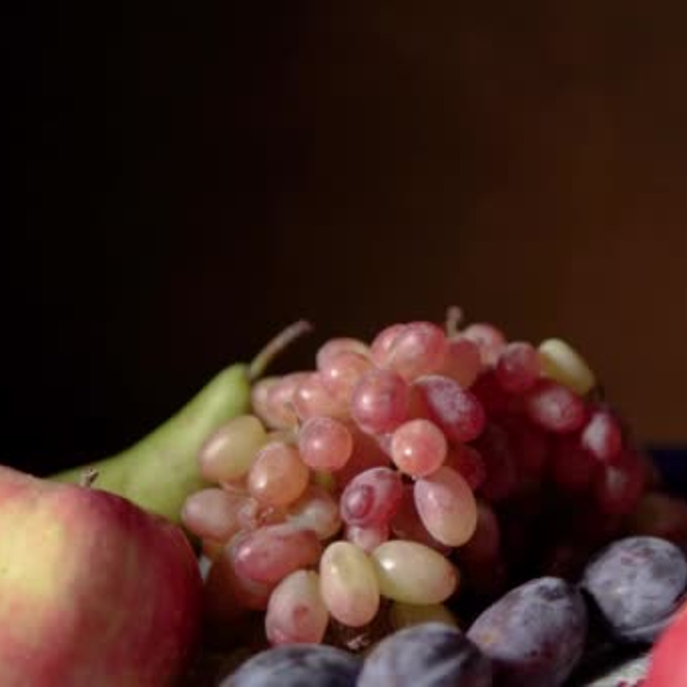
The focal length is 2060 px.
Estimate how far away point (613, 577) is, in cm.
59.3
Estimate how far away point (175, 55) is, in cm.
88.7
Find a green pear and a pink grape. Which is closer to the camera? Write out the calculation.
Green pear: pixel (179, 438), depth ≈ 66.6 cm
Pink grape: pixel (274, 553), depth ≈ 56.9 cm
Compare the depths: 56.9 < 66.6
Closer: pink grape
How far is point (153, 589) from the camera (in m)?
0.551
